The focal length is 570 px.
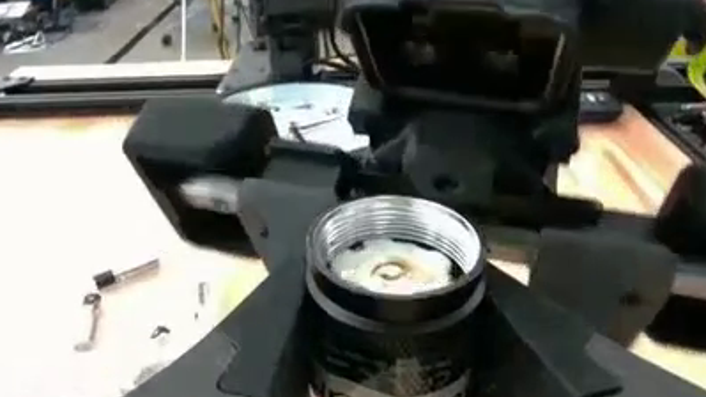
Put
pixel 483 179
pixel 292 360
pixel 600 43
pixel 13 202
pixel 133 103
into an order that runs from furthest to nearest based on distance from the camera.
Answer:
pixel 133 103 > pixel 13 202 > pixel 483 179 > pixel 600 43 > pixel 292 360

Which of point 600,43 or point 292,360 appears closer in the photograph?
point 292,360

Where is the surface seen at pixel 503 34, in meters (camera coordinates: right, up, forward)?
(0.030, 0.032, 0.113)

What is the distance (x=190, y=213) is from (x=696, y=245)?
0.145 meters

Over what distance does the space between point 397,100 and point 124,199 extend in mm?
363

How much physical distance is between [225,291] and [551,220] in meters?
0.258

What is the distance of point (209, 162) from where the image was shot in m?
0.159

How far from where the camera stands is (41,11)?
345.9 cm

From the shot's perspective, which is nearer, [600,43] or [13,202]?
[600,43]

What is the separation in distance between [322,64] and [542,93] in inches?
19.16

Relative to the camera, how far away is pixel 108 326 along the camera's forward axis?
33.1cm

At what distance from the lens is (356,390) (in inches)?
3.19

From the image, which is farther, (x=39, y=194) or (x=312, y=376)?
(x=39, y=194)

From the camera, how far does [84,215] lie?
0.435m

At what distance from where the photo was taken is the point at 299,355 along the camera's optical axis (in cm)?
7.1

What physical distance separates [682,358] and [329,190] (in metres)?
0.256

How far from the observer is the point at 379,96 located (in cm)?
15.0

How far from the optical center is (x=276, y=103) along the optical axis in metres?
0.546

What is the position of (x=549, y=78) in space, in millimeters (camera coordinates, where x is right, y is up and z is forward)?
(43, 26, 126)

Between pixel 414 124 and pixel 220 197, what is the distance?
6.4 centimetres

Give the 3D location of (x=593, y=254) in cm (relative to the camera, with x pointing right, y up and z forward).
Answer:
(5.3, -1.2, 12.8)

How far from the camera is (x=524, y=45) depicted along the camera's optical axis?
11.5 cm

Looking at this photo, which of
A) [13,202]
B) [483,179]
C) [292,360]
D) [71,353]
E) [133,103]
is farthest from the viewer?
[133,103]
